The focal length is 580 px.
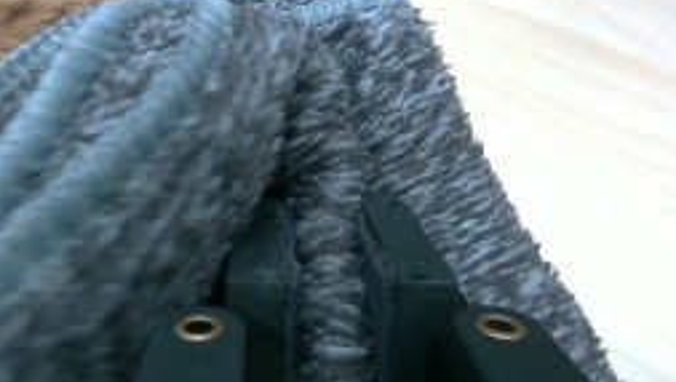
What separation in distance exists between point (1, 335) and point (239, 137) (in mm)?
42

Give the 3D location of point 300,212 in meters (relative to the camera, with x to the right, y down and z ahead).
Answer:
(-0.007, 0.004, 0.098)

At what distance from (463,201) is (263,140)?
0.164 feet

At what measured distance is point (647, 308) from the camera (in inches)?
8.07

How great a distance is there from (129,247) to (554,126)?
0.195 metres

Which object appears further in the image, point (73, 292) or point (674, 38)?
point (674, 38)

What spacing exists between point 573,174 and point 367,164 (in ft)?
0.453

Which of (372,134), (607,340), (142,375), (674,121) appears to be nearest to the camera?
(142,375)

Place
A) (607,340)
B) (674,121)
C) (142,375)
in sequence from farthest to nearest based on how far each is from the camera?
(674,121) → (607,340) → (142,375)

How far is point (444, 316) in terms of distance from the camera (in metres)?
0.078

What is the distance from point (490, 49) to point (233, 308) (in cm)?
20.2

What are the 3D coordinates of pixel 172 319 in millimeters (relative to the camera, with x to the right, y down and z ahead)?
(-21, 16, 71)

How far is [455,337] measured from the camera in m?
0.072

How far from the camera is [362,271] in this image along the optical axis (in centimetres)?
9.2

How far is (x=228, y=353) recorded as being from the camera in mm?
65

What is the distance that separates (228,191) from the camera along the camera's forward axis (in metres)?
0.086

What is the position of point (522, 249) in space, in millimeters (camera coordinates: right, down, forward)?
(36, 12, 119)

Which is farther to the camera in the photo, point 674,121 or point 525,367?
point 674,121

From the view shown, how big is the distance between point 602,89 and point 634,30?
0.121 feet

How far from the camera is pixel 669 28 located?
0.862 ft

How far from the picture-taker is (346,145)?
106 mm

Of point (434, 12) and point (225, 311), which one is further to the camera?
point (434, 12)

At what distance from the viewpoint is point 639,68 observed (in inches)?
9.89
